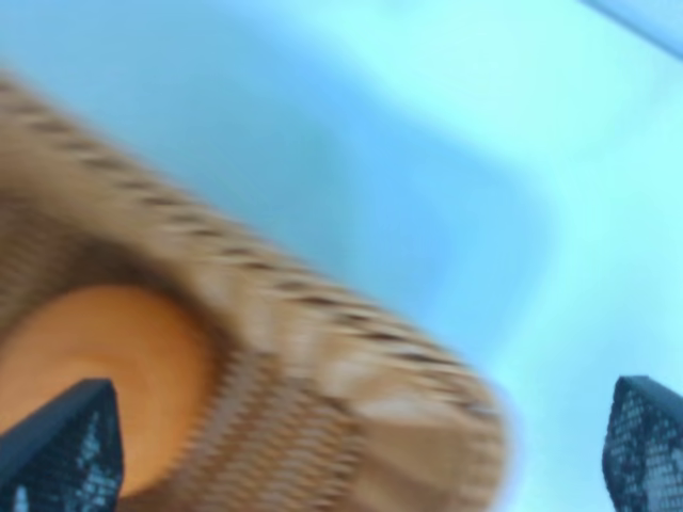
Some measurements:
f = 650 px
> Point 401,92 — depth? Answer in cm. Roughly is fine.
Its depth is about 31 centimetres.
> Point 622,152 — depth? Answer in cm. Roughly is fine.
Its depth is about 32 centimetres.
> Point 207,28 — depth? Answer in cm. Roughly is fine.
Its depth is about 31 centimetres.
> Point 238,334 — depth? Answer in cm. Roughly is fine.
Its depth is about 30 centimetres.
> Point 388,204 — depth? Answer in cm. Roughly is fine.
Its depth is about 31 centimetres.
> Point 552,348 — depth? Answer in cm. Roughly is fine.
Its depth is about 31 centimetres.
